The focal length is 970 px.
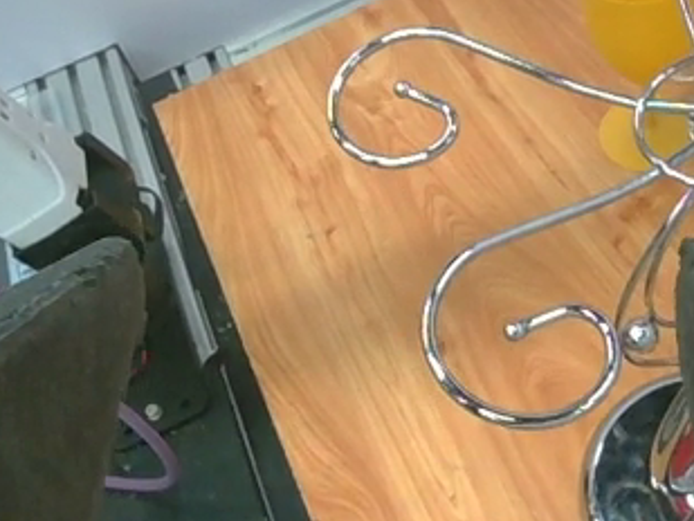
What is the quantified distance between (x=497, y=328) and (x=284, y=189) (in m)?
0.213

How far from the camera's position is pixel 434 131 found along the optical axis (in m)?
0.743

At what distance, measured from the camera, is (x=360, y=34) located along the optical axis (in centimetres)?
82.9

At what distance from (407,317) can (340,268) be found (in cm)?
6.9

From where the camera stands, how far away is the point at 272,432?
25.21 inches

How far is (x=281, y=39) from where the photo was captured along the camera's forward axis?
2.972 feet

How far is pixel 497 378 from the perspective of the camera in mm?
614

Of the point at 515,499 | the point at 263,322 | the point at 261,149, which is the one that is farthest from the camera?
the point at 261,149

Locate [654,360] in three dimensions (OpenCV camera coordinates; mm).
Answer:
(188, 61, 583)

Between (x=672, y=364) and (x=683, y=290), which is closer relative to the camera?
(x=683, y=290)

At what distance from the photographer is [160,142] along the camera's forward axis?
827mm

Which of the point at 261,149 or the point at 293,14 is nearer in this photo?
the point at 261,149

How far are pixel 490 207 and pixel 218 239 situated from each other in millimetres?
207

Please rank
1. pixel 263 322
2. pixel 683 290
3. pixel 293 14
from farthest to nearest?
pixel 293 14
pixel 263 322
pixel 683 290

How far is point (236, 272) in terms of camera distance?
719 mm

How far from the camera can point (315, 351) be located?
664 millimetres

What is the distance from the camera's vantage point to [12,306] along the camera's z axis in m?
0.118

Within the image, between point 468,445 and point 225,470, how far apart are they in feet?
0.507

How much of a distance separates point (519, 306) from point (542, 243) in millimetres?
51

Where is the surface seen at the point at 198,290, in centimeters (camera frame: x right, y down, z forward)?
(-10.5, 2.0, 72.0)

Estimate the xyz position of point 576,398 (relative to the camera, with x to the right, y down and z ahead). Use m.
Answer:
(0.142, 0.084, 0.594)

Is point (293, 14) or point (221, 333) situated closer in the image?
point (221, 333)

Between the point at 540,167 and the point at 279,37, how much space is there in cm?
32.8
